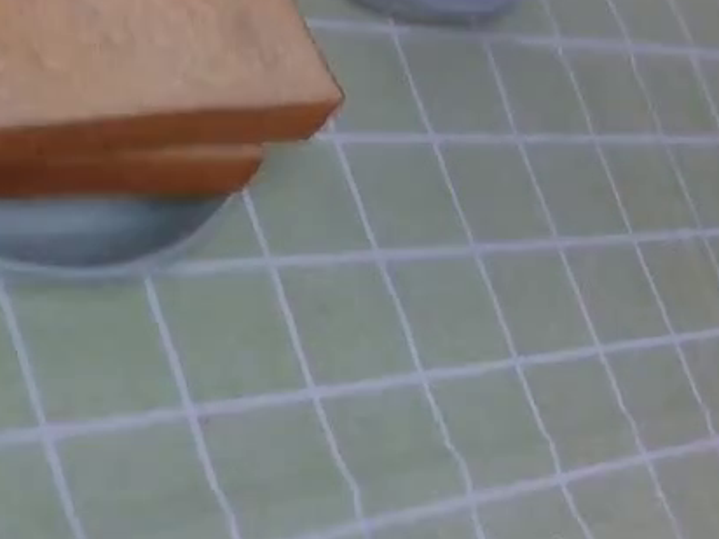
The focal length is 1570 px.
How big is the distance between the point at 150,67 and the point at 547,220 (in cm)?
22.8

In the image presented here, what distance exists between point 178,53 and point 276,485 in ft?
0.389

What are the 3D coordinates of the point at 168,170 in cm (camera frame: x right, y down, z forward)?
(-4.8, -2.5, 39.5)

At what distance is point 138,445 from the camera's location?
0.391 meters

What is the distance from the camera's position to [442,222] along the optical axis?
523 millimetres

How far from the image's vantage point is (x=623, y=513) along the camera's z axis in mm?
527

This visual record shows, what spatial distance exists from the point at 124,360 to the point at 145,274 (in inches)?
1.12

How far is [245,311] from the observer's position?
0.438 meters

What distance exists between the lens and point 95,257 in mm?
392

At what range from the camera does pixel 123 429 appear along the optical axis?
389 mm

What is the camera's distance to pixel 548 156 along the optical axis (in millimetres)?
585

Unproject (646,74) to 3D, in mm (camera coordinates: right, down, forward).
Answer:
(115, -79, 665)

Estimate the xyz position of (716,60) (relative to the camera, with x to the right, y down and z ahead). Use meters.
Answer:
(0.153, -0.090, 0.717)

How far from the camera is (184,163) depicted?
39.5cm

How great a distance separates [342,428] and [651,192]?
22.7 centimetres

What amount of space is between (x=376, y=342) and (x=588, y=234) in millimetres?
138

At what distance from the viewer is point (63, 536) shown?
14.25 inches
